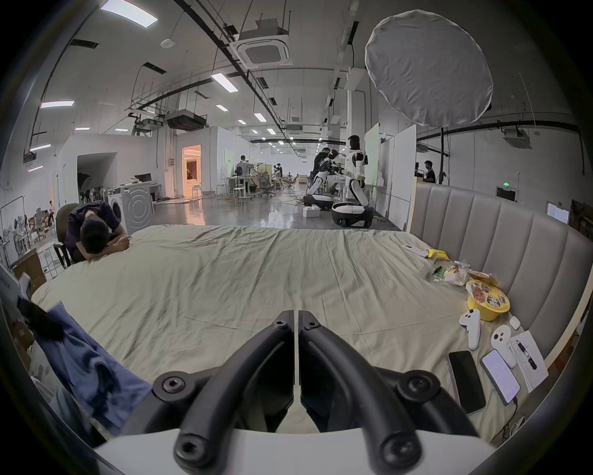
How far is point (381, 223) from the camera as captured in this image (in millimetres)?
3144

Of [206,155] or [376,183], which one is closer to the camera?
[376,183]

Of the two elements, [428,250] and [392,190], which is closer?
[428,250]

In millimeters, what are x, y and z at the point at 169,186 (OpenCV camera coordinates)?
(-5274, -2098, 5823)

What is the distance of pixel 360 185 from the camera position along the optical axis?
2777 millimetres

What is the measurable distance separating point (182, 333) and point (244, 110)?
8.120 m

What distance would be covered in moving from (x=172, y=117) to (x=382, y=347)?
7.785 metres

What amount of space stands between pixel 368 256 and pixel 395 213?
8.959 ft

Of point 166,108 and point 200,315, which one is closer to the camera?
point 200,315

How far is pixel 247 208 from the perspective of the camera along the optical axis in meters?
4.367

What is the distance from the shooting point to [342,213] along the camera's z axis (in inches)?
109.91

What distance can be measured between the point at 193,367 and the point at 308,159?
724.6 centimetres

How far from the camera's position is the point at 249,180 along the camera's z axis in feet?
19.620

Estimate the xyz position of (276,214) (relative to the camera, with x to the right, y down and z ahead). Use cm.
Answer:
(-45.6, -50.7, 384.4)

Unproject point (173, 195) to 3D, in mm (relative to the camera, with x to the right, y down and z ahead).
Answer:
(-5228, -1764, 6089)

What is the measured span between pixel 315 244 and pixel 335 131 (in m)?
7.140

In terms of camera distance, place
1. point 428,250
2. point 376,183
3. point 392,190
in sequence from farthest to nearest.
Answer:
point 376,183 > point 392,190 > point 428,250

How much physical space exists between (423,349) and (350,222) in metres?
2.651

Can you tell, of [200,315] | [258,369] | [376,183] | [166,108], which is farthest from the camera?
[166,108]

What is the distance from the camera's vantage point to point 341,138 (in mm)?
6410

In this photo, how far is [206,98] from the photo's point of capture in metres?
4.826

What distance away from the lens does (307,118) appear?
6.445 meters

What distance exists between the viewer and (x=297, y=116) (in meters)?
6.424
